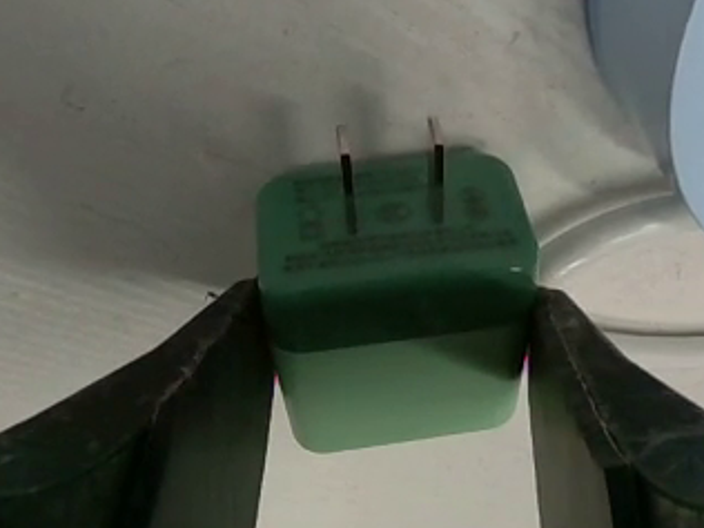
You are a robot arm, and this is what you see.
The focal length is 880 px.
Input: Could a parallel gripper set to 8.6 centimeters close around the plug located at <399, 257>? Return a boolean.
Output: True
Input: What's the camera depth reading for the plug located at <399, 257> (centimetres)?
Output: 12.6
